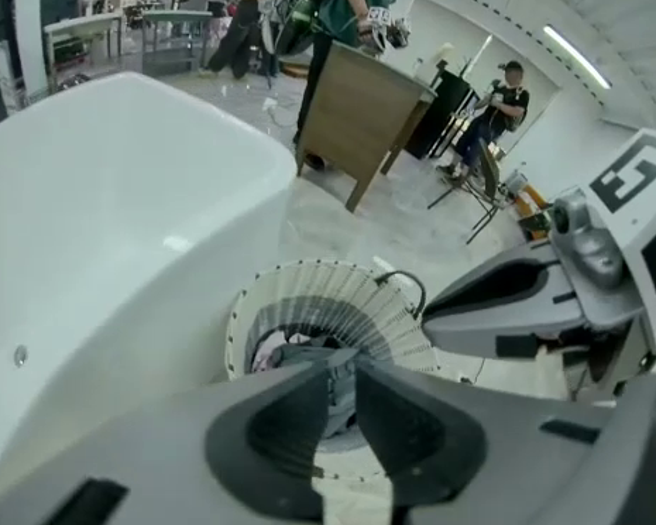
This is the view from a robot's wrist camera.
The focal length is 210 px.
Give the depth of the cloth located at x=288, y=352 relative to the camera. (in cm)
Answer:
Approximately 50.7 cm
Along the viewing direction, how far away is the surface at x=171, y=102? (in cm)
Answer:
Approximately 31.7 cm
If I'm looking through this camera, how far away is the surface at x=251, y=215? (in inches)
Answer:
Approximately 9.4 in
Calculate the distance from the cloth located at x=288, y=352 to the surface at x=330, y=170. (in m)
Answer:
Approximately 1.230 m
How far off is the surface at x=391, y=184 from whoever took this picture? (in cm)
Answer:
Approximately 159.9 cm
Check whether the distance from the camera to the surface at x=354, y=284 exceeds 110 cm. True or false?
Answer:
False
